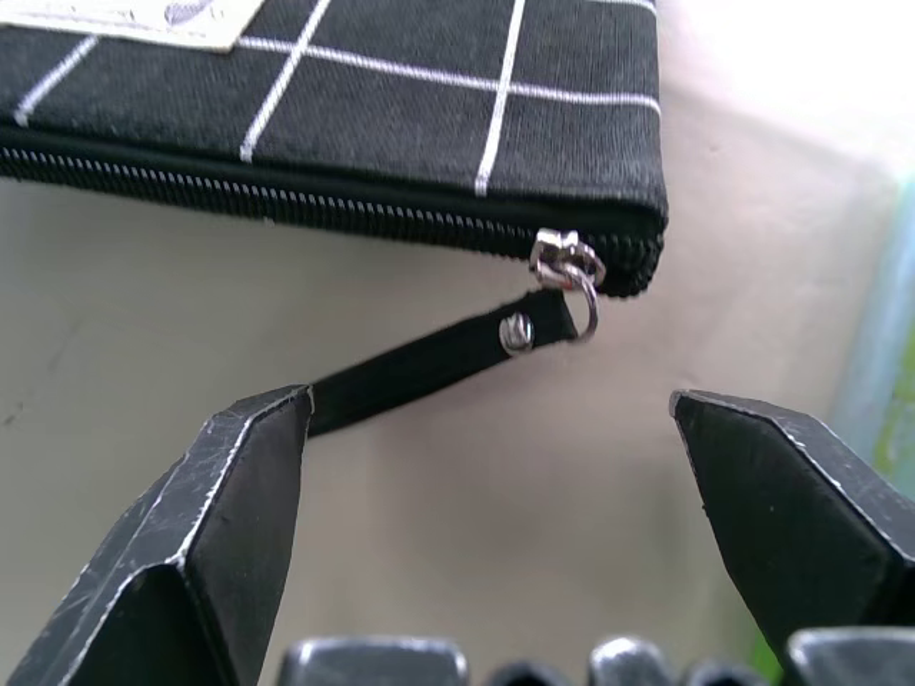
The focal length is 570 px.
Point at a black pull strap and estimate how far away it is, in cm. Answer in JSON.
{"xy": [415, 370], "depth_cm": 11.8}
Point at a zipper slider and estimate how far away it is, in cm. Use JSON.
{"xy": [566, 263], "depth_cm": 9.8}
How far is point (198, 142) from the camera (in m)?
0.109
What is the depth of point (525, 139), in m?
0.112
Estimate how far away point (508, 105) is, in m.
0.118
